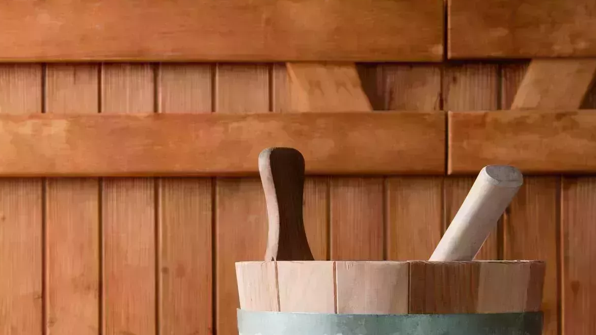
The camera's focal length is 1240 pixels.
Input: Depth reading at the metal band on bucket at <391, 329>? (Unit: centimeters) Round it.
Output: Roughly 102 centimeters from the viewpoint.
